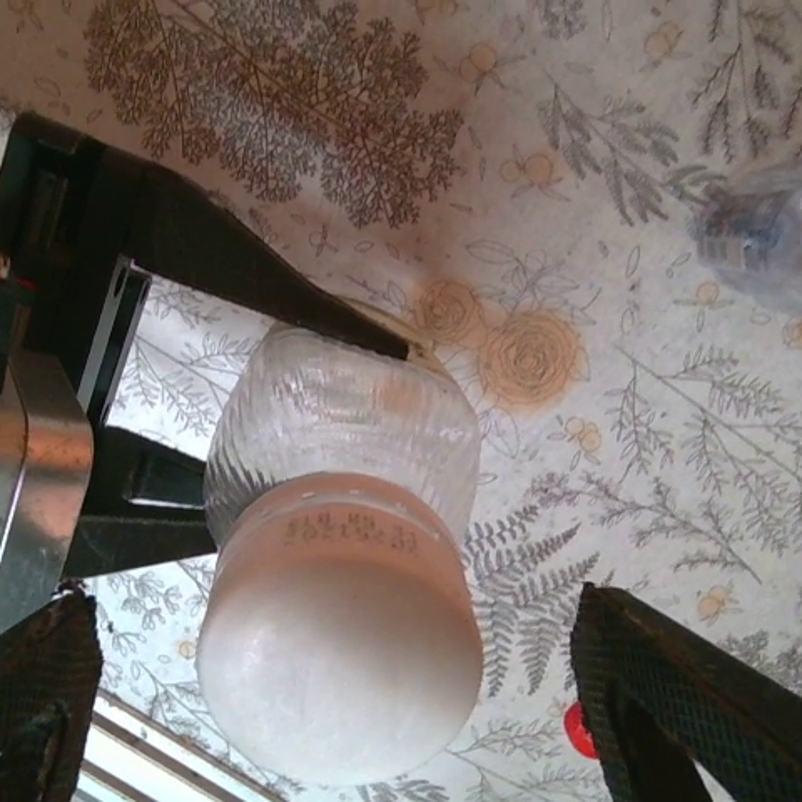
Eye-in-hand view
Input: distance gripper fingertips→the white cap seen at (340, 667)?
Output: About 0.4 inches.
